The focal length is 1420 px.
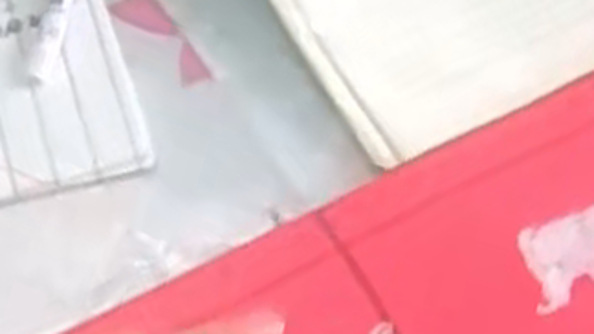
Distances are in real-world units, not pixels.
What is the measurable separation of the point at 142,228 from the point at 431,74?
3.25 inches

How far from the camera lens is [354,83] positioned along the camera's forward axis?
35.8 centimetres

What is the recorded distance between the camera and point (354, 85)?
35.8 cm

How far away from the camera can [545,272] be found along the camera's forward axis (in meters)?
0.33

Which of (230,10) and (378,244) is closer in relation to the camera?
(378,244)

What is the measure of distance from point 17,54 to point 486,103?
120 mm

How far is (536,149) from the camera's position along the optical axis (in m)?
0.34

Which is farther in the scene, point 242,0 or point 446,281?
point 242,0

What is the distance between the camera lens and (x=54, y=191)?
1.131 feet

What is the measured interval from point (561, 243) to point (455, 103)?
4.7 cm

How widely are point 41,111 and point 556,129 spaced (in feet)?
0.42

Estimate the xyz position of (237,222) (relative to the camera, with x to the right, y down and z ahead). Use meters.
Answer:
(-0.014, 0.014, 0.345)

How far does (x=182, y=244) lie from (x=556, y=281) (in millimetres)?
87

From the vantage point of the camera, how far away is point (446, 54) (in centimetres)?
36.4

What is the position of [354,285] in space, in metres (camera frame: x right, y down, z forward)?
(0.013, 0.027, 0.321)

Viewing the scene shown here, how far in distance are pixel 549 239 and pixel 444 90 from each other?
1.95 inches

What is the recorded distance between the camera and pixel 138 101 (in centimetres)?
35.8

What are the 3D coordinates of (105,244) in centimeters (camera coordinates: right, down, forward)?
(-4.6, 1.9, 34.0)

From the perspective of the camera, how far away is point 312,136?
355 millimetres

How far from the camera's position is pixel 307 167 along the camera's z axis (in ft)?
1.15

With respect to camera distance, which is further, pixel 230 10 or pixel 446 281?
pixel 230 10
